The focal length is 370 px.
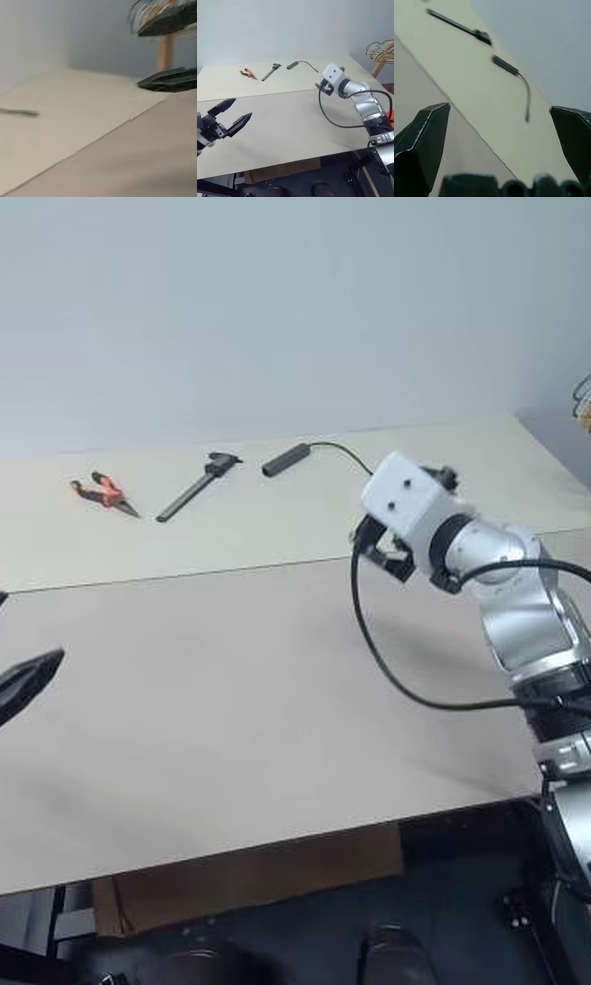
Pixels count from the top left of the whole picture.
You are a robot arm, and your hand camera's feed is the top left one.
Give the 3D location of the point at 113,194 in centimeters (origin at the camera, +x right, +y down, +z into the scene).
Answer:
(1.7, 11.5, 42.8)

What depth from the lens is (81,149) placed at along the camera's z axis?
548 mm

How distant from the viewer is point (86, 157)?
0.521 meters

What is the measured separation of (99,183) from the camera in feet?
1.481

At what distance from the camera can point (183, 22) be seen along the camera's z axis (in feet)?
1.291

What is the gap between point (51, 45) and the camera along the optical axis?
94.6cm

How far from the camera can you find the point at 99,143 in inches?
22.36

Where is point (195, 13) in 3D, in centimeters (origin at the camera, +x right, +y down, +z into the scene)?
(9.6, -8.4, 38.3)

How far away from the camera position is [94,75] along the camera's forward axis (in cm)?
95.5

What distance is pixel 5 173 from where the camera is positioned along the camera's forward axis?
473 mm

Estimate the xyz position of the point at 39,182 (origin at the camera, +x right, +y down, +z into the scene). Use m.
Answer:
(-0.076, 0.108, 0.453)

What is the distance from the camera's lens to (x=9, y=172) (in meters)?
0.476
